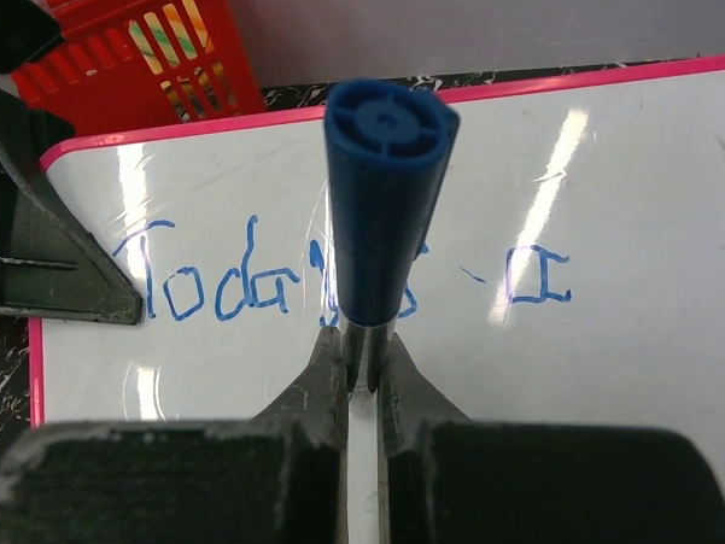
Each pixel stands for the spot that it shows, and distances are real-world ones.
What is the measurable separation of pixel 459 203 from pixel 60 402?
19.7cm

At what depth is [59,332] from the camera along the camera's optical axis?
0.706 ft

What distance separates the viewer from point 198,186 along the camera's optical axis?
0.699ft

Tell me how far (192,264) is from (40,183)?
0.260 feet

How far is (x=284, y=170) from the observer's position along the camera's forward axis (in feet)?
0.68

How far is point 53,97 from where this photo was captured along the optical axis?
37.6 centimetres

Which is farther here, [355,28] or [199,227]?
[355,28]

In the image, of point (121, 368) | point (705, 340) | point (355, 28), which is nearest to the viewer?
point (705, 340)

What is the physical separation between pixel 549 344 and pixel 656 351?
0.131ft

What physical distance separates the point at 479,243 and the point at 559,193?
3.9 cm

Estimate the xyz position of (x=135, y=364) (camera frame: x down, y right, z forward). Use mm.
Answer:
(41, -101, 210)

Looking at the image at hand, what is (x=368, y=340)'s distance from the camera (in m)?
0.09

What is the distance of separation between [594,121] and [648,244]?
5.6cm

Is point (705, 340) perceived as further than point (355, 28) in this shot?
No

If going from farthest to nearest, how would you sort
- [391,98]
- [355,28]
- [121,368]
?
1. [355,28]
2. [121,368]
3. [391,98]

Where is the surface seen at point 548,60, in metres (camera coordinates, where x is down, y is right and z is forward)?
(-0.241, 0.212, 0.537)

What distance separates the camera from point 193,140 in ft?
0.71

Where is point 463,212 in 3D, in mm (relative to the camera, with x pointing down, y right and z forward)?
(-25, 44, 203)

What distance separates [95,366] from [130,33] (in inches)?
11.11

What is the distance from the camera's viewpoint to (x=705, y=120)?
18.7 cm

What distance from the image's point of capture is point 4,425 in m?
0.42

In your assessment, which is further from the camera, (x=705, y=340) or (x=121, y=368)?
(x=121, y=368)

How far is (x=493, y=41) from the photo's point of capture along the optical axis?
21.41 inches
